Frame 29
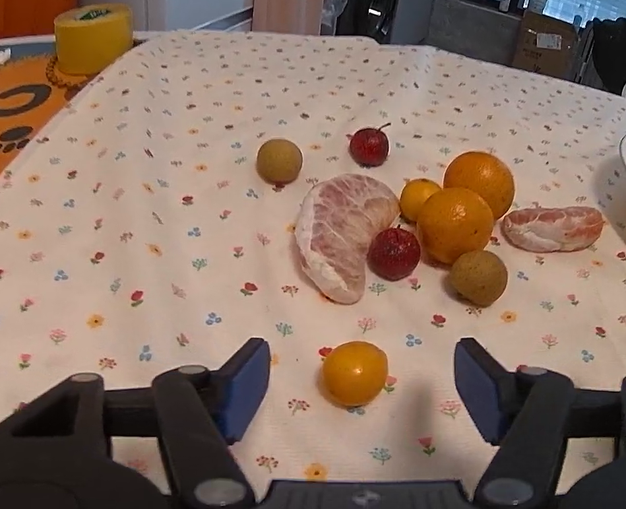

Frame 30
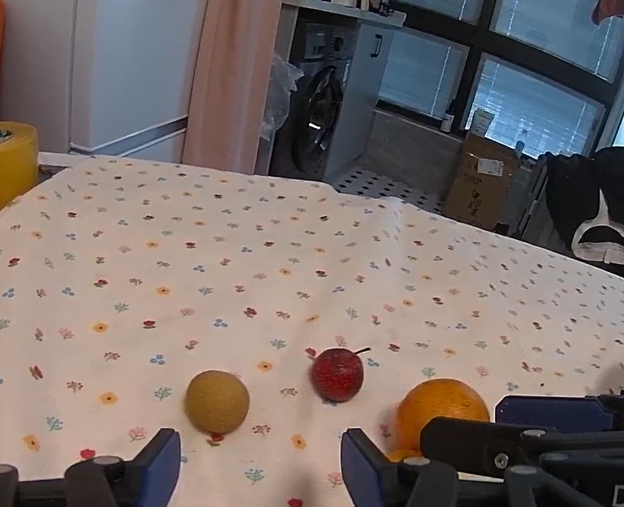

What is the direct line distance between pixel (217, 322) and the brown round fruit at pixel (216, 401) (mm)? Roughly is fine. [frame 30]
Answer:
71
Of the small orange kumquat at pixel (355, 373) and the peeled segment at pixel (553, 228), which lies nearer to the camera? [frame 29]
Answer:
small orange kumquat
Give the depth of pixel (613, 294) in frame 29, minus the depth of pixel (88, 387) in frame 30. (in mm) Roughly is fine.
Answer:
39
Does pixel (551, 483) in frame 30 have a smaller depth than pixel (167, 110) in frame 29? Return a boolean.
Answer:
true
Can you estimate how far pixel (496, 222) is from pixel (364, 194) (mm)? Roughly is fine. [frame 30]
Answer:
684
